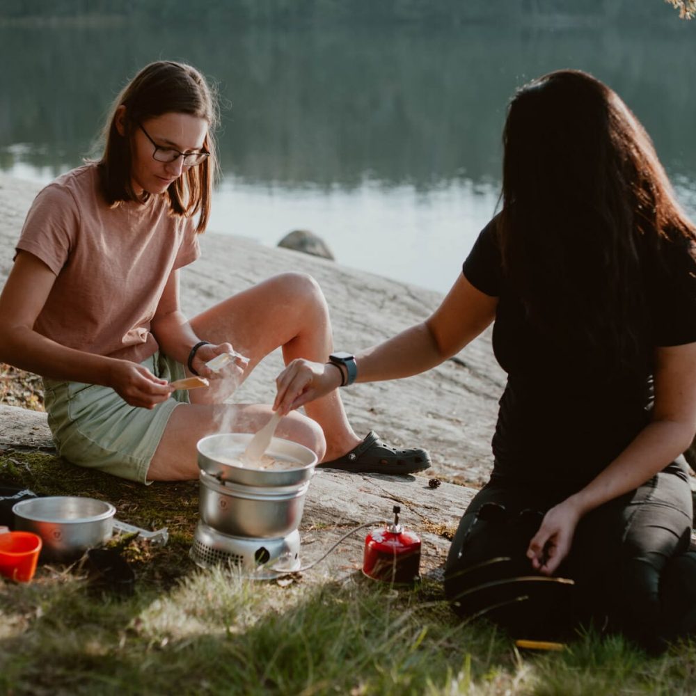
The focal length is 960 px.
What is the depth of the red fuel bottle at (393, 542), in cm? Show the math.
Endpoints: (396, 505), (395, 583)
Physical size ≈ 24.5 cm
Size in the image = √((396 - 395)² + (583 - 505)²) = 78 px
Distance = focal length × physical size / size in the image = 960 × 24.5 / 78 = 301.5 cm
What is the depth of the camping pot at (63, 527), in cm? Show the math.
Endpoints: (13, 526), (113, 526)
Physical size ≈ 29.6 cm
Size in the image = 113 - 13 = 100 px
Distance = focal length × physical size / size in the image = 960 × 29.6 / 100 = 284.2 cm
